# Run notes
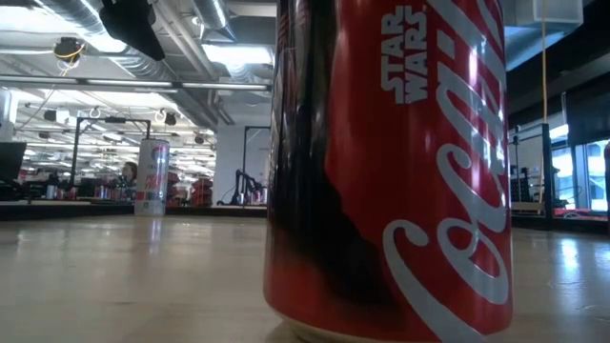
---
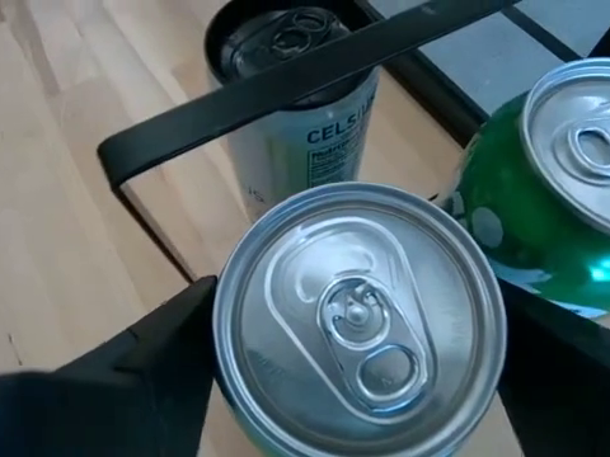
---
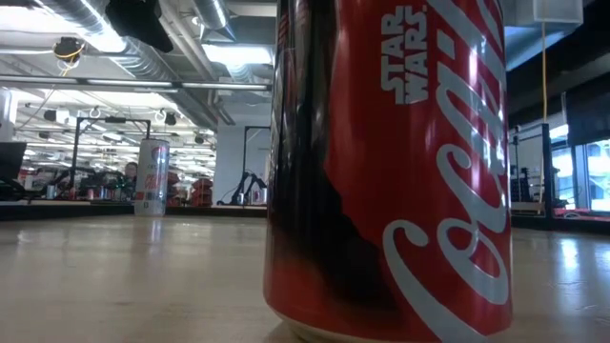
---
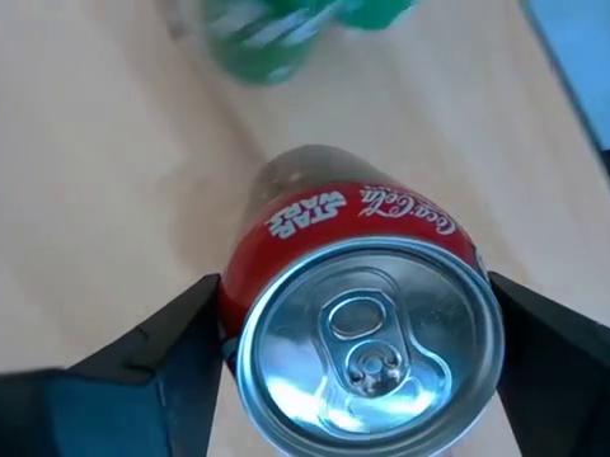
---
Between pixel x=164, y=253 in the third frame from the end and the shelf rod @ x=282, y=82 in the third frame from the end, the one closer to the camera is the shelf rod @ x=282, y=82 in the third frame from the end.
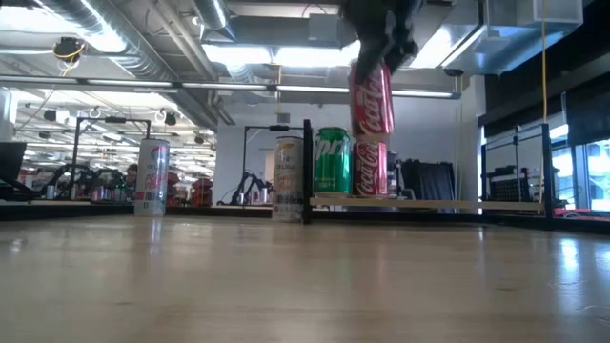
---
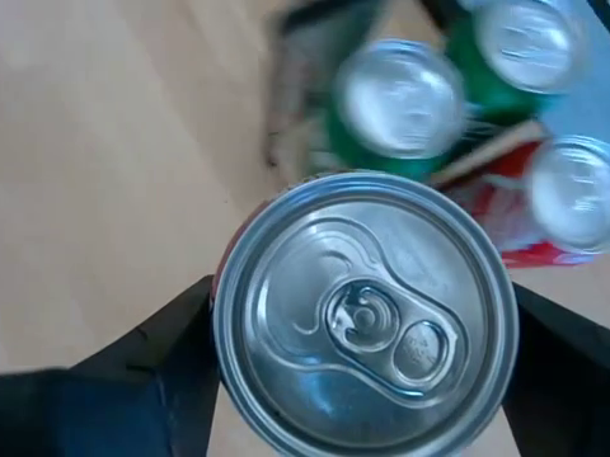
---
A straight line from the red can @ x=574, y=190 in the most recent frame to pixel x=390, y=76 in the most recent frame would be 9.7 cm long.
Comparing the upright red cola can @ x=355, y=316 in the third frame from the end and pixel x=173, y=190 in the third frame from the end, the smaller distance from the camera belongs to the upright red cola can @ x=355, y=316 in the third frame from the end.
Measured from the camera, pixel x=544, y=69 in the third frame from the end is 27.4 cm away.
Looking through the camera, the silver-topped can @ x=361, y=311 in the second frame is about 7.5 cm away.
